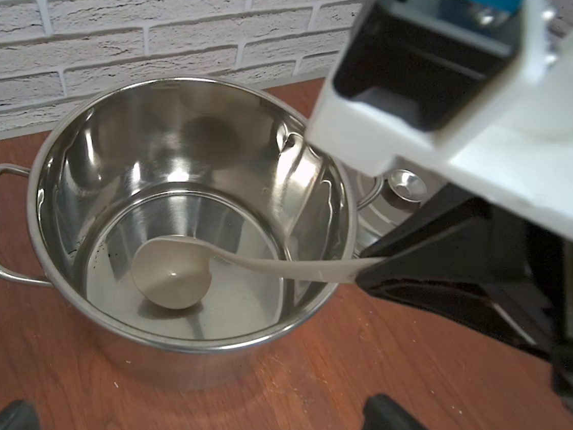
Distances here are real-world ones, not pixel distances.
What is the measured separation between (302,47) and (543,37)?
632 mm

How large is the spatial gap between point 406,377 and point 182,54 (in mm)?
516

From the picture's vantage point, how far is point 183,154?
39.5 centimetres

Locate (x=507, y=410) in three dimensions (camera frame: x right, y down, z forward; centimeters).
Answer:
(22.6, 19.5, 43.5)

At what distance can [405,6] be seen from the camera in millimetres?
77

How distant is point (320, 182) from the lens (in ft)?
1.124

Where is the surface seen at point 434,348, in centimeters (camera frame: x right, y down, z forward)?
(16.1, 14.3, 44.7)

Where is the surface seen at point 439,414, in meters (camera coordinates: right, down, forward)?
(0.151, 0.194, 0.407)

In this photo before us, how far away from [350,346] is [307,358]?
53mm

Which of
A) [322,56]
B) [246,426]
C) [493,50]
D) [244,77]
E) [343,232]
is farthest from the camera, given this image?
[322,56]

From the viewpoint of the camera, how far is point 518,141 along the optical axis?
103 millimetres

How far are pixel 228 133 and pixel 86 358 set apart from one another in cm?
27.2

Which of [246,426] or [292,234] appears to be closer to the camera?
[246,426]

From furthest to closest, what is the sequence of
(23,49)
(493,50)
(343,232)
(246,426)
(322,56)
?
(322,56) > (23,49) > (246,426) > (343,232) > (493,50)

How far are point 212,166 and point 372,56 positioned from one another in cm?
34.9

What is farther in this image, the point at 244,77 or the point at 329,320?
the point at 244,77

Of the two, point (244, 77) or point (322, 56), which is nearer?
point (244, 77)

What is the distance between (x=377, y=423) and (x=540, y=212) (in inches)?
2.49

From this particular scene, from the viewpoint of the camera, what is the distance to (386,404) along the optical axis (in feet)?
0.309

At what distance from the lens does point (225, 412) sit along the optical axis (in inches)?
13.22

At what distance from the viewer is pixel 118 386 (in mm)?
313

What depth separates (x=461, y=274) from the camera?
5.37 inches

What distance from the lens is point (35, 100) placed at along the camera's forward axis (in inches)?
17.48
